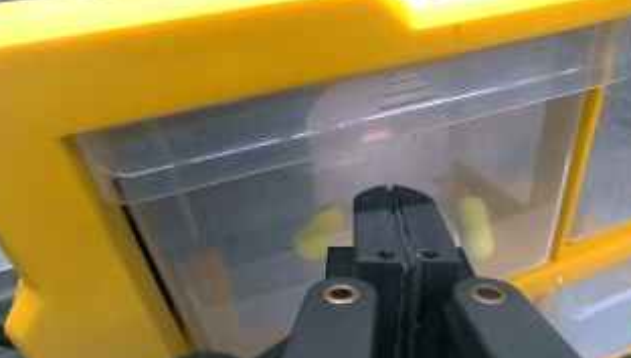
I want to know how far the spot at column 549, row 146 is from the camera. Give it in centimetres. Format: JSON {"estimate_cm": 10.4}
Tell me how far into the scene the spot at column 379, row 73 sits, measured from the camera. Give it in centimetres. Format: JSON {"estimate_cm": 8.4}
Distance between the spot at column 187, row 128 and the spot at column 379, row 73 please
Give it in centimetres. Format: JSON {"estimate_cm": 3.7}
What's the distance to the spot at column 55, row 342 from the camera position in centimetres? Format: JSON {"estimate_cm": 8.6}
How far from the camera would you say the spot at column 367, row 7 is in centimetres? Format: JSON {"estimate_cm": 7.5}
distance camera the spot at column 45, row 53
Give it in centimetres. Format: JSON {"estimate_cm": 6.5}
